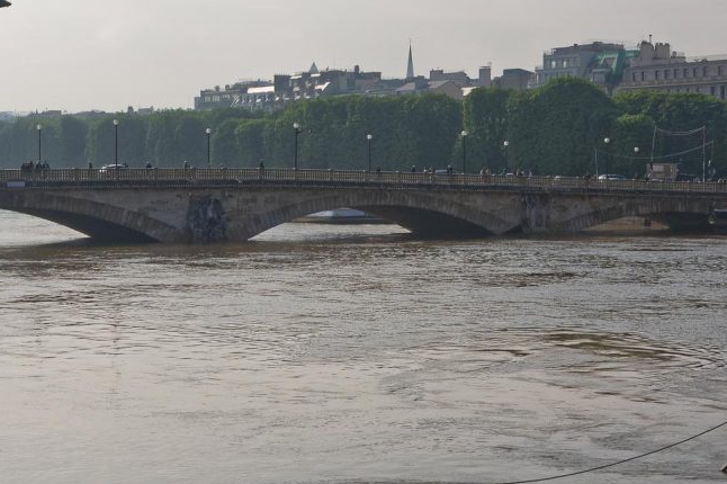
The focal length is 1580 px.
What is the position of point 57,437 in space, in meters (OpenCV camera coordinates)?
(-5.12, 3.29, 26.87)

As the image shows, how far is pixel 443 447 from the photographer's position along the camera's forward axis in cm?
2582

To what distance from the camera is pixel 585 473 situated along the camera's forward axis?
2354cm

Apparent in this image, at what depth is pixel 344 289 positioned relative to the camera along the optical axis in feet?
194

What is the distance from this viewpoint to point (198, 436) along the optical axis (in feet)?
88.2

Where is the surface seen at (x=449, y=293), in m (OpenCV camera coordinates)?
(3.18, 1.89, 58.15)

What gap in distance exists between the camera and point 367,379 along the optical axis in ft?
112

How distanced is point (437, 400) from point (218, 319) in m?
17.7

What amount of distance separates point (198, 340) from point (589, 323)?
12.1m

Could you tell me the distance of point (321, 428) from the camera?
2788cm

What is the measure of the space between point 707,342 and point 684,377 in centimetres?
724

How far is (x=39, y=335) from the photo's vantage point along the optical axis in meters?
43.1

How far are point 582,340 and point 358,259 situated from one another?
37630 mm

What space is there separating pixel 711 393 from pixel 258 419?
9391mm

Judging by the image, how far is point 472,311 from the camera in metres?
50.7

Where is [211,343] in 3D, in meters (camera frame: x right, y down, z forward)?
(-3.93, 2.65, 41.23)

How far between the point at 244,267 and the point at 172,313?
22742 millimetres

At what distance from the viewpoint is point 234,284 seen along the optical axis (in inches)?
2444
